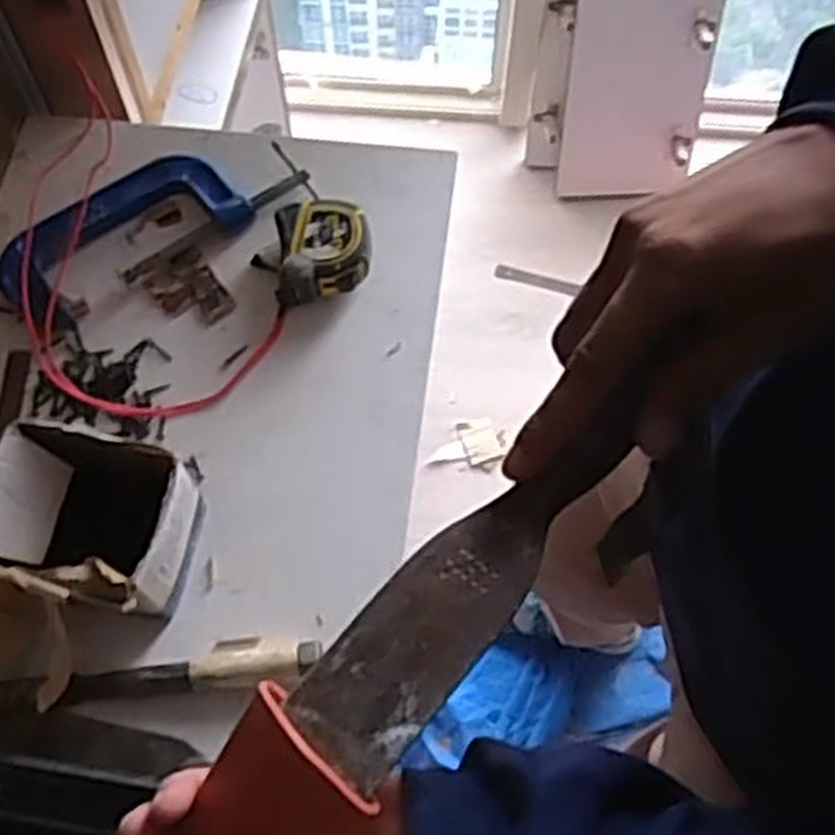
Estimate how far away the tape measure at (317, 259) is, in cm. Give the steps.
Edges: (323, 198), (323, 299)
Physical span ≈ 8.2 cm
Span in the image = 299 - 198 = 101 px
Focal length ≈ 980 px
Depth = focal length · physical span / span in the image = 980 · 8.2 / 101 = 79.6 cm
